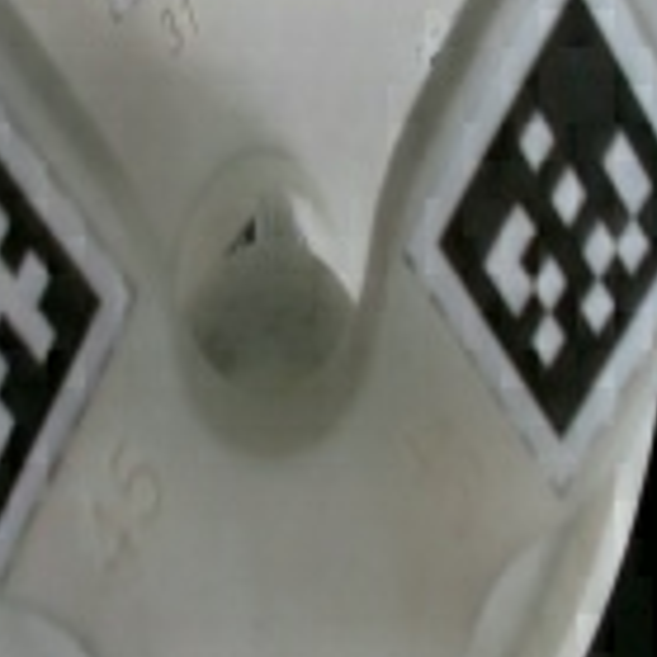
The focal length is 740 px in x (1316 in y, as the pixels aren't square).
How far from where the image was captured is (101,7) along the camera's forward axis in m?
0.18

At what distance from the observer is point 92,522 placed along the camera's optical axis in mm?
84

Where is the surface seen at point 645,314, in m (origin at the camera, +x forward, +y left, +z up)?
(0.085, -0.035, 0.001)

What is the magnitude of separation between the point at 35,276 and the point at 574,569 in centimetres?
16.8

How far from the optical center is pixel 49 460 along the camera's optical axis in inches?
3.23

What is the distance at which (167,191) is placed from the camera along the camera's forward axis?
0.18 m

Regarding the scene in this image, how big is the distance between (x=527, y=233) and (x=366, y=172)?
111mm

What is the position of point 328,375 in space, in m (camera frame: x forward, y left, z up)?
(0.090, 0.000, -0.003)

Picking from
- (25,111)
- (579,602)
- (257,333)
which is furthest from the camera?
(579,602)

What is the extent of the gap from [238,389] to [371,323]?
0.02 m

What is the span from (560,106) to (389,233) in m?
0.02

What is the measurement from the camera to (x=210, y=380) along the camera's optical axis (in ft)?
0.29

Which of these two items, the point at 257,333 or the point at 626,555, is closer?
the point at 257,333

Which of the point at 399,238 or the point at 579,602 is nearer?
the point at 399,238

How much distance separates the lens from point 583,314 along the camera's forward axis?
84mm

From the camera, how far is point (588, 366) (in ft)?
0.28

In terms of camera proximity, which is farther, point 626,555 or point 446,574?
point 626,555

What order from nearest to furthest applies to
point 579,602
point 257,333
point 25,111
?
point 25,111
point 257,333
point 579,602

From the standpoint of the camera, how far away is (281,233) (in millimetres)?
148

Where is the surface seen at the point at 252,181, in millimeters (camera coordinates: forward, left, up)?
(179, 18, 20)

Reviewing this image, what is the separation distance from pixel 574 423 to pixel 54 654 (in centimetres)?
16.5

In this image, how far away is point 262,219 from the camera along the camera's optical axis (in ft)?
0.52
